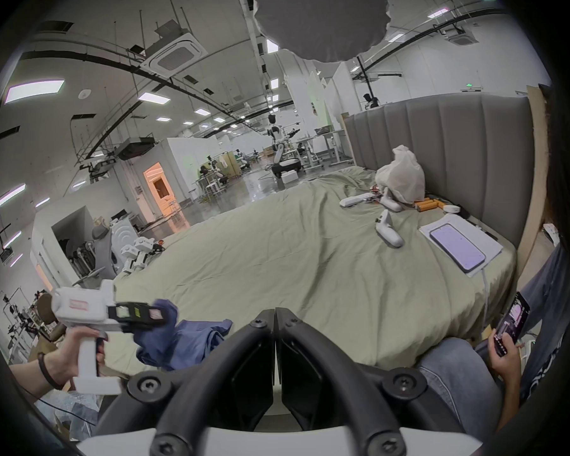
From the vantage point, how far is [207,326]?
0.355 metres

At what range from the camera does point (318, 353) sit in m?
0.062

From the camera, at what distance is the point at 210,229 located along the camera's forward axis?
1.032 meters

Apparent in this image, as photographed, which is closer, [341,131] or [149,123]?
[341,131]

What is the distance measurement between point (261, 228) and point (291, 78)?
641.2 cm

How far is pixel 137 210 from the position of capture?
19.756ft

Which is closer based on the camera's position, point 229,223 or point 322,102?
point 229,223

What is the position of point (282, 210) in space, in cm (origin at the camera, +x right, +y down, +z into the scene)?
(-1.2, -8.6, 88.4)

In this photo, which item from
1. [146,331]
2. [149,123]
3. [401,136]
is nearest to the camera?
[146,331]

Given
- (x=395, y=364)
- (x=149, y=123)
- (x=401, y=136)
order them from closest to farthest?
(x=395, y=364) → (x=401, y=136) → (x=149, y=123)

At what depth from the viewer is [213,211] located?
152.11 inches

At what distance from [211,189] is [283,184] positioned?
3181mm

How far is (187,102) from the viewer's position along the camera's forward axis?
5591 mm

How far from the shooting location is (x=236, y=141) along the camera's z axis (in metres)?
6.952

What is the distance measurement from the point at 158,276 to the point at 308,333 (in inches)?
35.52

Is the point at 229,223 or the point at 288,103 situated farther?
the point at 288,103

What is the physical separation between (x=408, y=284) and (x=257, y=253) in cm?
45.8

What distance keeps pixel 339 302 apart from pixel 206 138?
335.27 inches

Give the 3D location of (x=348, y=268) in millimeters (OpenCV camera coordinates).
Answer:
(151, 96, 405)

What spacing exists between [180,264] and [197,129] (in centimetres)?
816.1

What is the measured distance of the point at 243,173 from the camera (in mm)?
7049

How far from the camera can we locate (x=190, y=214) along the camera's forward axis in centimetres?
478.4

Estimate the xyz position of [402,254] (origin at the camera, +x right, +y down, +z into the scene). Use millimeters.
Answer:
(283, 62, 373)
